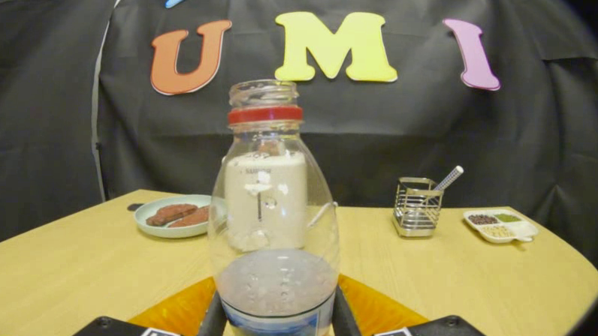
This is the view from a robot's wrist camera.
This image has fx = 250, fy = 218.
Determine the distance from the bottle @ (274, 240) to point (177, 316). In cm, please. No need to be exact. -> 6 centimetres
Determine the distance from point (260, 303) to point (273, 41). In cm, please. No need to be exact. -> 76 centimetres
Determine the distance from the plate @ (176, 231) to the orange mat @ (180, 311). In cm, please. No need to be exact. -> 36 centimetres
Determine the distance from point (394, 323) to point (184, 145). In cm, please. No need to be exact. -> 78 centimetres
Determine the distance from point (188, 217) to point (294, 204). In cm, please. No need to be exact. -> 46 centimetres
